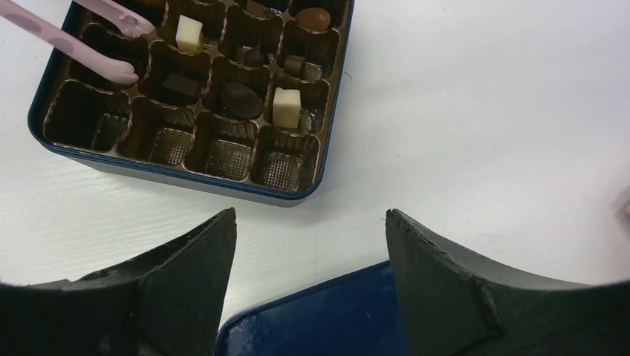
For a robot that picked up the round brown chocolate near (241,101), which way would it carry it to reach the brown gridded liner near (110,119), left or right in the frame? left
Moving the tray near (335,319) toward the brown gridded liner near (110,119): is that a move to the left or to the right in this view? left
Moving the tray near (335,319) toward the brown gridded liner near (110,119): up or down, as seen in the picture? up
